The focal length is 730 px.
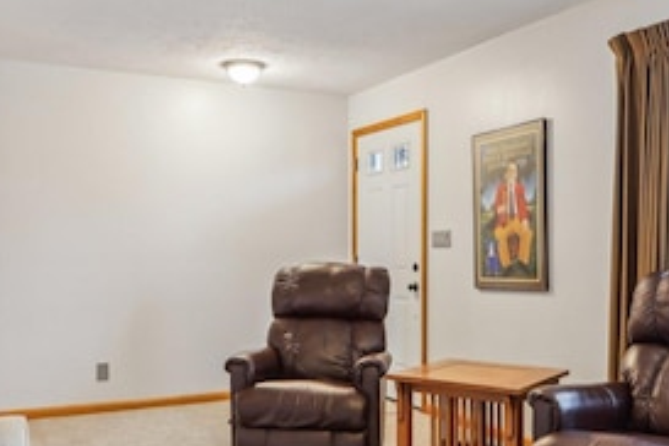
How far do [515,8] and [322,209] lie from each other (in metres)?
2.53

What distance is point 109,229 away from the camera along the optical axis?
527 centimetres

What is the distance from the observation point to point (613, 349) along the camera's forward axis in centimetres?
359

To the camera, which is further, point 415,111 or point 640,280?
point 415,111

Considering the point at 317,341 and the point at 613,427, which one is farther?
the point at 317,341

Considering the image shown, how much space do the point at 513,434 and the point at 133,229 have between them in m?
3.26

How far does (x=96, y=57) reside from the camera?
195 inches

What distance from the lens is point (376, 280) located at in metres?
4.27

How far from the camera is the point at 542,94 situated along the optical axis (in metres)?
4.27

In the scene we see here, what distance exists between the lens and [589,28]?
13.0 feet

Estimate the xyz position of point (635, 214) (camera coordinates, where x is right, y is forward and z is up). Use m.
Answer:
(1.44, 3.53, 0.04)

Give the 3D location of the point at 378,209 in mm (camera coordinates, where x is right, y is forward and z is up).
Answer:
(345, 5806, 100)

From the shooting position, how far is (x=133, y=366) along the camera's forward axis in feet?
17.3

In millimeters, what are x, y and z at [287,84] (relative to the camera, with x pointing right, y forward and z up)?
(-369, 5784, 1079)

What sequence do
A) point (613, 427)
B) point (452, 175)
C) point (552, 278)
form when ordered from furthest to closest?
point (452, 175) > point (552, 278) > point (613, 427)

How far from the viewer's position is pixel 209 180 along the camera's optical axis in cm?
564

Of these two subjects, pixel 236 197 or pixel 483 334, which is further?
pixel 236 197

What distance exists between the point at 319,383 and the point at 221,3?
207cm

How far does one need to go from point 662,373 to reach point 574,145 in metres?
1.47

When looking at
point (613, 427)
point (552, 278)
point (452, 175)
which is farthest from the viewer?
point (452, 175)

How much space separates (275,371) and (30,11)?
239 cm

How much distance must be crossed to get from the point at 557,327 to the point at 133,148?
321 centimetres

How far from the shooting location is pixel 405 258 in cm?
550
